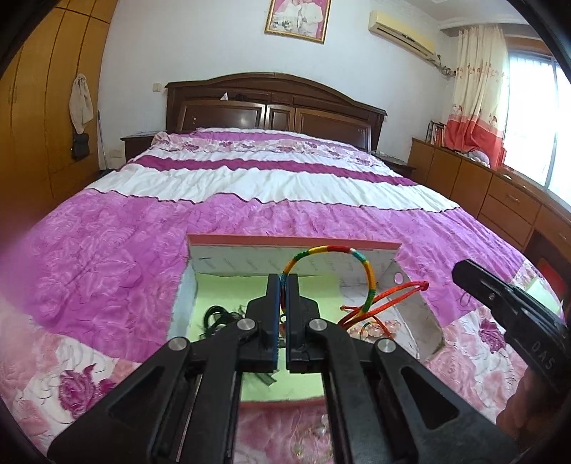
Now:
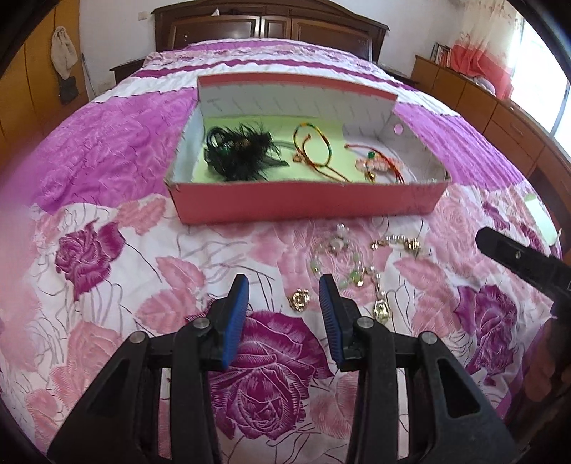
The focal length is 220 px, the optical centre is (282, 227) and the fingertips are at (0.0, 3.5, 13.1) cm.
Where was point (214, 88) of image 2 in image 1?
[205, 247]
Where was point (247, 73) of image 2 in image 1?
[240, 235]
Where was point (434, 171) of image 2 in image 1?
[430, 330]
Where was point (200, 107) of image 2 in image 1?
[192, 264]
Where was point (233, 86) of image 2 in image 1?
[225, 247]
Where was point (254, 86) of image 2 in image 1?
[247, 249]
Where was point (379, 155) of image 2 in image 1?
[375, 321]
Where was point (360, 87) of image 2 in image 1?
[362, 243]
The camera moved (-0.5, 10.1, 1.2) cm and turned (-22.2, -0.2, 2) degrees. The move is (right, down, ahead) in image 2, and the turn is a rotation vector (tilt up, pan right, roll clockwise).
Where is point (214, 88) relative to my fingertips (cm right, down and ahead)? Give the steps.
Match in image 1: (205, 247)
Lens distortion: too large to triangulate
Depth: about 21.5 cm
Right of the camera: about -8.0 cm
Down from the camera: about -16.6 cm
From the fingertips = (right, down, depth) - fingertips = (-8.0, -16.6, 21.5) - (0.0, 3.5, 13.1) = (-8.0, -20.1, 8.4) cm
Would the fingertips close on that exact spot? no
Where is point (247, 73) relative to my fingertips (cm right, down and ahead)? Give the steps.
Match in image 1: (240, 235)
Lens distortion: too large to triangulate
Depth: about 20.7 cm
Right of the camera: about -4.0 cm
Down from the camera: about -17.9 cm
From the fingertips = (right, down, depth) - fingertips = (-4.0, -17.9, 20.7) - (0.0, 3.5, 13.1) = (-4.0, -21.4, 7.6) cm
Would the fingertips close on that exact spot? no
